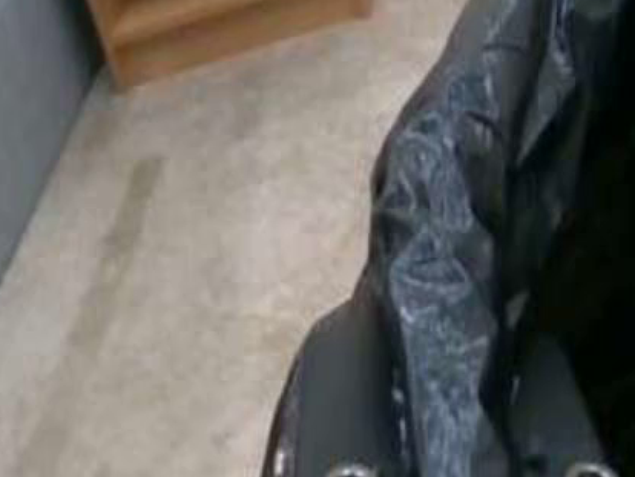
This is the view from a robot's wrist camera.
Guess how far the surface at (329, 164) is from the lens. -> 33.9 in
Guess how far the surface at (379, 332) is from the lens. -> 4.5 in
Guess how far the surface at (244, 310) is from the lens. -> 28.5 in
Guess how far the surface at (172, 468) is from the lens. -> 24.0 in
